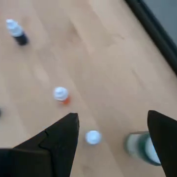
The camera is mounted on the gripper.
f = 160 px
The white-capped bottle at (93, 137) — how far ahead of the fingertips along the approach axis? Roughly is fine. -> 0.06 meters
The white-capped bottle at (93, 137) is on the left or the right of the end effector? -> left
